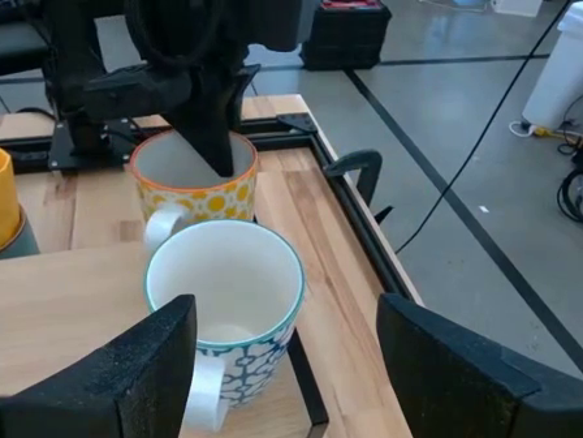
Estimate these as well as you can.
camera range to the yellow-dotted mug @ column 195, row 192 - 0.26 meters
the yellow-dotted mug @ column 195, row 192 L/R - left
